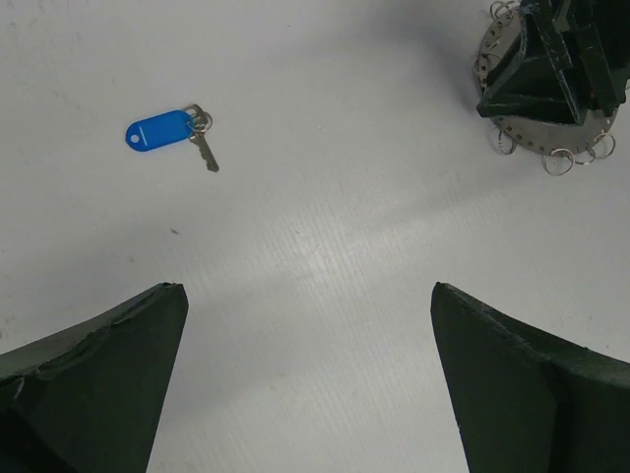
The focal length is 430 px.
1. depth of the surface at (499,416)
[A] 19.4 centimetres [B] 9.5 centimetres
B
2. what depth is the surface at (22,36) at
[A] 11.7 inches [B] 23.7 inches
A
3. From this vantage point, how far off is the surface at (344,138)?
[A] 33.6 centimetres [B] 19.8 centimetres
A
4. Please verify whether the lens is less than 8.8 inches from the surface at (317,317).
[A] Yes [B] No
B
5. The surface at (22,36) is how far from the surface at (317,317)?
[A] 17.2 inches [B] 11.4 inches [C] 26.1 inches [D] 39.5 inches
B
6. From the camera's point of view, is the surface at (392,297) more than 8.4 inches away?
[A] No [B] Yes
B
